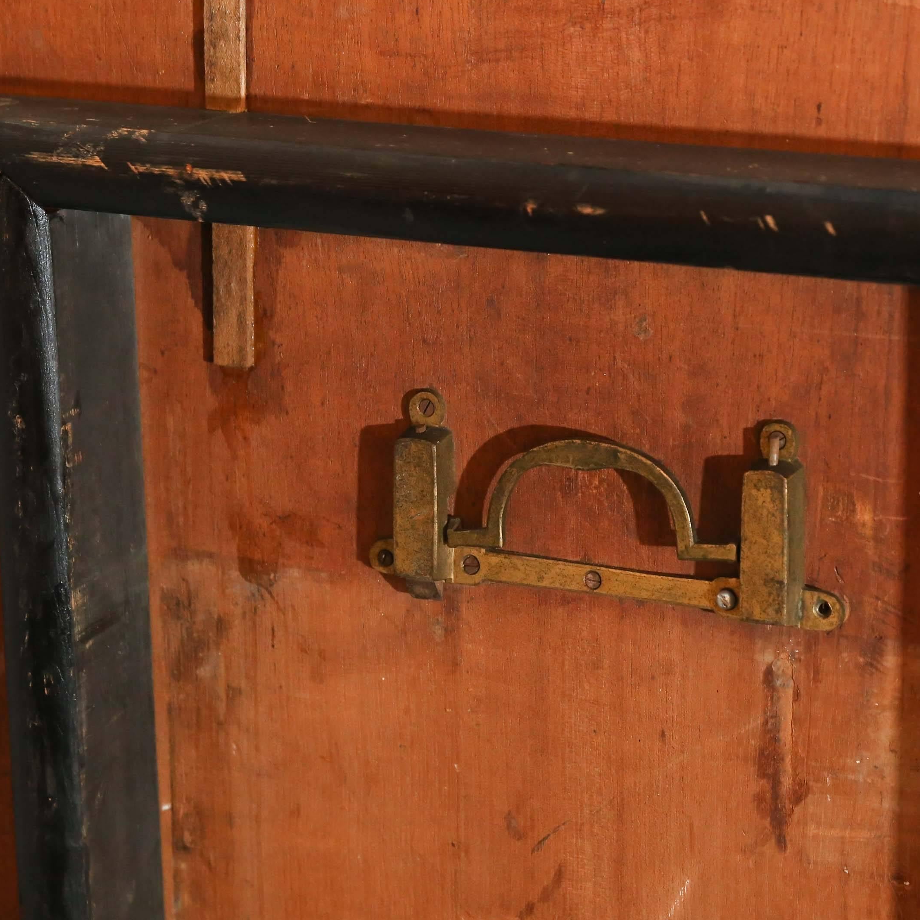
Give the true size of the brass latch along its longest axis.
11.0 centimetres
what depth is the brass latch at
63.5 centimetres
